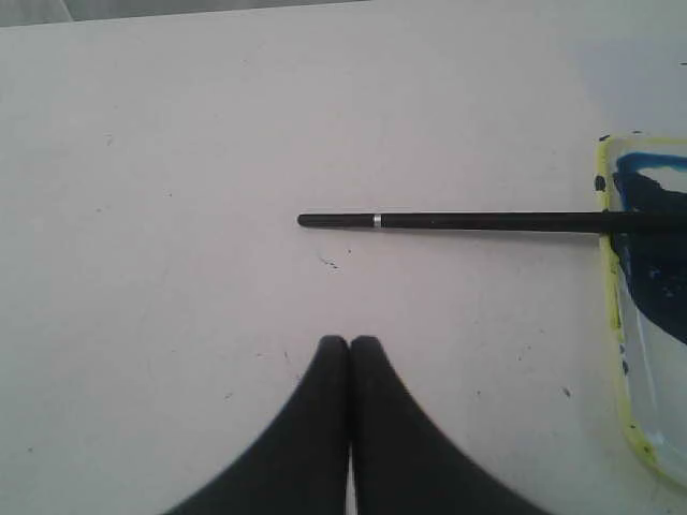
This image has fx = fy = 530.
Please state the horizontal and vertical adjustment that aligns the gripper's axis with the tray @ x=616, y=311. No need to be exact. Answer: 0.14 m to the right, 0.06 m down
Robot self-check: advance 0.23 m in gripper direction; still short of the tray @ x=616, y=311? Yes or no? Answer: no
